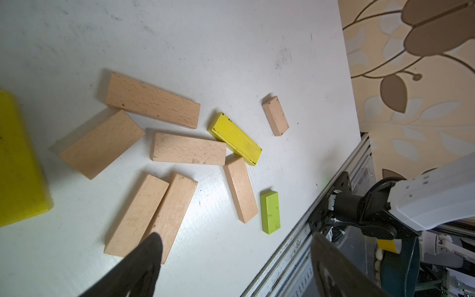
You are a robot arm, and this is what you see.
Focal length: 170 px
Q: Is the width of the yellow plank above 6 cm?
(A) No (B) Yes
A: A
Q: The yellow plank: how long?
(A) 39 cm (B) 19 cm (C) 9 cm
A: C
